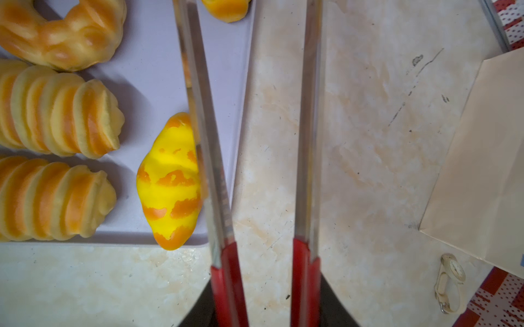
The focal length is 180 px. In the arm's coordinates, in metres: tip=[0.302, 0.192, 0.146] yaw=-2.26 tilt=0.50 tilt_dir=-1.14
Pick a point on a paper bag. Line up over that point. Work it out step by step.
Paper bag: pixel (473, 215)
Going straight down, the gripper lands at: (238, 202)
Gap right in the picture: about 0.289 m
Gap up in the picture: about -0.020 m
Picture right, in the arm's axes = (cos(yaw), sin(yaw)) = (cos(-2.26), sin(-2.26)) = (-0.636, -0.772)
Picture up, in the arm's axes = (-sin(yaw), cos(yaw)) = (0.772, -0.636)
Move = gap right * picture right + gap up * picture up = 0.289 * (-0.636, -0.772) + (-0.020) * (0.772, -0.636) = (-0.199, -0.210) m
Target = tip + move = (0.302, 0.192) + (-0.199, -0.210) = (0.103, -0.018) m
Distance to move = sqrt((-0.199)^2 + (-0.210)^2) = 0.289 m
Already lined up (within 0.02 m)? 0.289 >= 0.02, so no
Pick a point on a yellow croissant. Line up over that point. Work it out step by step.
Yellow croissant: pixel (60, 114)
Going straight down, the gripper lands at: (238, 202)
Gap right in the picture: about -0.142 m
Gap up in the picture: about 0.084 m
Picture right, in the arm's axes = (cos(yaw), sin(yaw)) = (cos(-2.26), sin(-2.26)) = (-0.636, -0.772)
Picture up, in the arm's axes = (-sin(yaw), cos(yaw)) = (0.772, -0.636)
Move = gap right * picture right + gap up * picture up = -0.142 * (-0.636, -0.772) + 0.084 * (0.772, -0.636) = (0.155, 0.056) m
Target = tip + move = (0.302, 0.192) + (0.155, 0.056) = (0.457, 0.248) m
Distance to move = sqrt(0.155^2 + 0.056^2) = 0.165 m
Already lined up (within 0.02 m)? 0.165 >= 0.02, so no
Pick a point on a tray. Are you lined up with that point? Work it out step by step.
Tray: pixel (142, 75)
Going straight down, the gripper lands at: (238, 202)
Gap right in the picture: about -0.097 m
Gap up in the picture: about 0.131 m
Picture right, in the arm's axes = (cos(yaw), sin(yaw)) = (cos(-2.26), sin(-2.26)) = (-0.636, -0.772)
Picture up, in the arm's axes = (-sin(yaw), cos(yaw)) = (0.772, -0.636)
Move = gap right * picture right + gap up * picture up = -0.097 * (-0.636, -0.772) + 0.131 * (0.772, -0.636) = (0.163, -0.008) m
Target = tip + move = (0.302, 0.192) + (0.163, -0.008) = (0.465, 0.184) m
Distance to move = sqrt(0.163^2 + (-0.008)^2) = 0.163 m
Lined up (within 0.02 m)? 0.163 >= 0.02, so no
